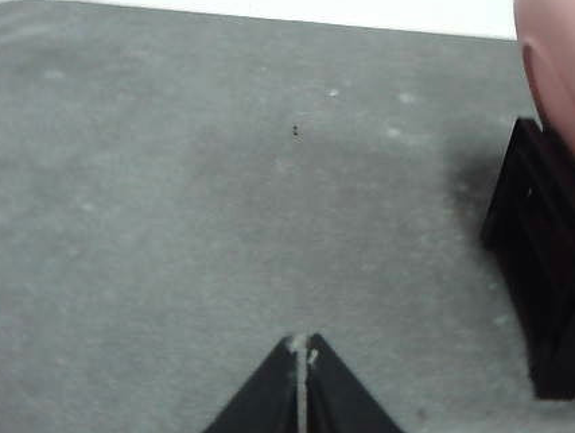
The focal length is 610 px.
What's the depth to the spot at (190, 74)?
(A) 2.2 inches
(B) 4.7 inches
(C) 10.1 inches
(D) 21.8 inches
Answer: D
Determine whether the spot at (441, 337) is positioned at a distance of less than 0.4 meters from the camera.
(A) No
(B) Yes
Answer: B
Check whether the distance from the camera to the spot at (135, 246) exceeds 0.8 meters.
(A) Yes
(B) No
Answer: B
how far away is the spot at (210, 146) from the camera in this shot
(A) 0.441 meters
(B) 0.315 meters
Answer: A
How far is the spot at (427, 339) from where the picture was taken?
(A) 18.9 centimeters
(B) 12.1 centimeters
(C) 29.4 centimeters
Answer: C
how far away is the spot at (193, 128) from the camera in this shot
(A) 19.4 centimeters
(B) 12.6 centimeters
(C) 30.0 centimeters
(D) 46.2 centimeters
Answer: D
